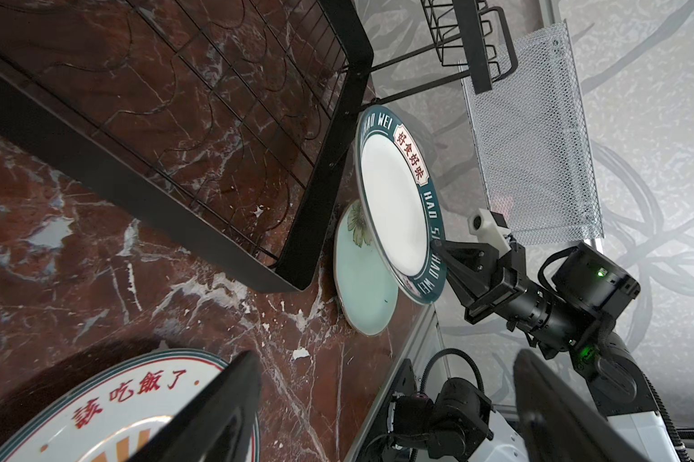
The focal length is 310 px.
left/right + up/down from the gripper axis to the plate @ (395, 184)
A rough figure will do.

0.01 meters right; 0.06 meters down.

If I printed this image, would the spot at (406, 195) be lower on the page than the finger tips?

No.

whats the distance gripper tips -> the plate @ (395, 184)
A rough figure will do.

~0.27 meters.

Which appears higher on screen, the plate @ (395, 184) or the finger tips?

The plate @ (395, 184).

